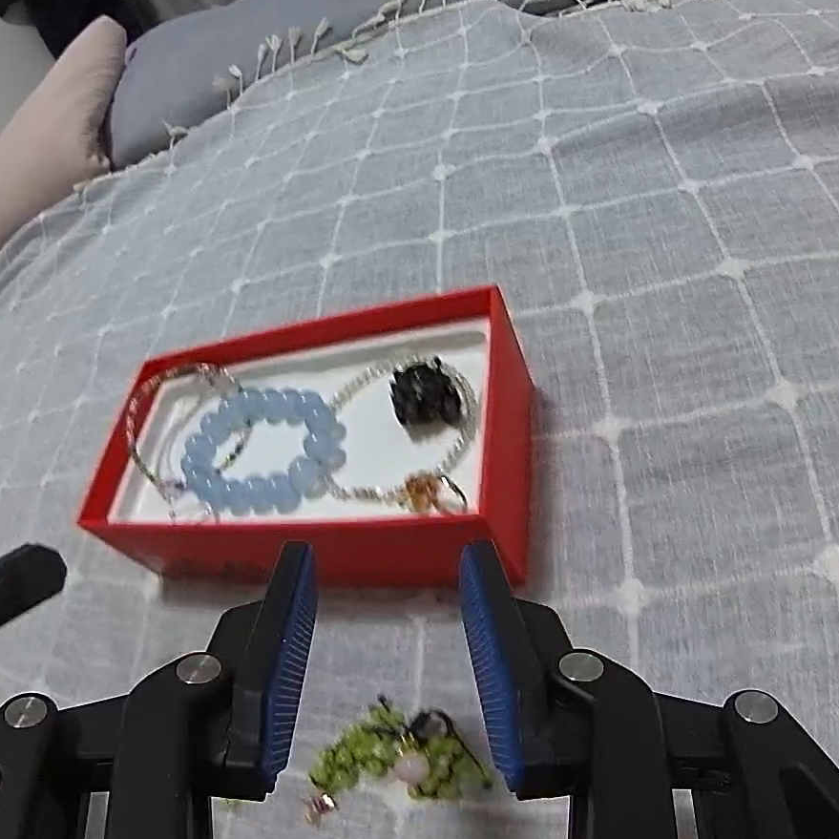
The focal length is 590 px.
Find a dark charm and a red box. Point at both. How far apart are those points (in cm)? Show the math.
Dark charm: at (422, 388), depth ≈ 20.1 cm
Red box: at (406, 552), depth ≈ 18.2 cm
Difference across the image ≈ 5.3 cm
Depth difference = 20.1 - 18.2 = 1.9 cm
Total distance = sqrt(difference across the image^2 + depth difference^2) = sqrt(5.3^2 + 1.9^2) = 5.6 cm
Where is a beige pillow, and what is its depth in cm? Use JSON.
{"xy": [45, 151], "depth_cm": 71.5}
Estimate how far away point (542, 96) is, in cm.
39.3
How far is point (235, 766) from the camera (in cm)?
6.5
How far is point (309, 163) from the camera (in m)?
0.47
